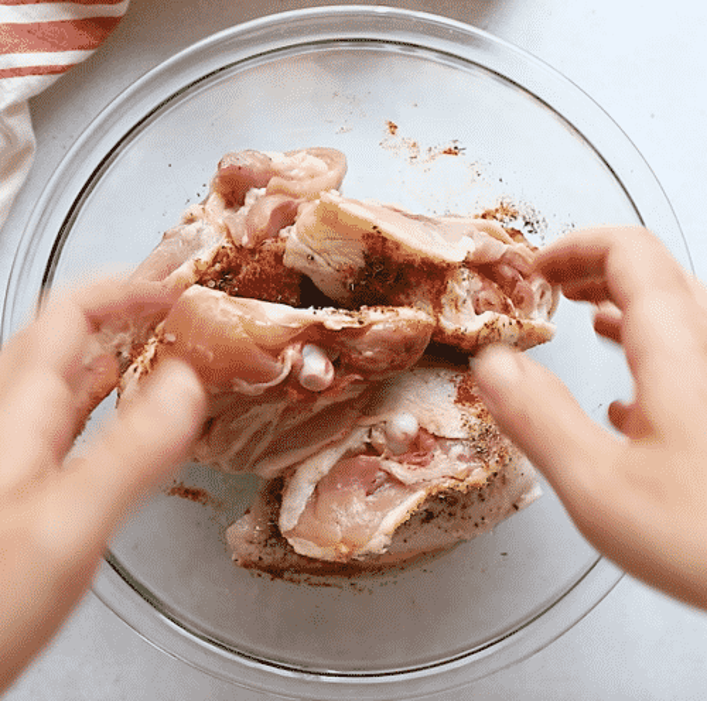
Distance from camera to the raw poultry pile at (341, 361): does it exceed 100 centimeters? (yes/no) no
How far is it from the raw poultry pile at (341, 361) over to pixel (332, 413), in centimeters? approximately 2.8 centimeters
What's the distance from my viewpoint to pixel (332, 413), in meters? approximately 0.472 meters
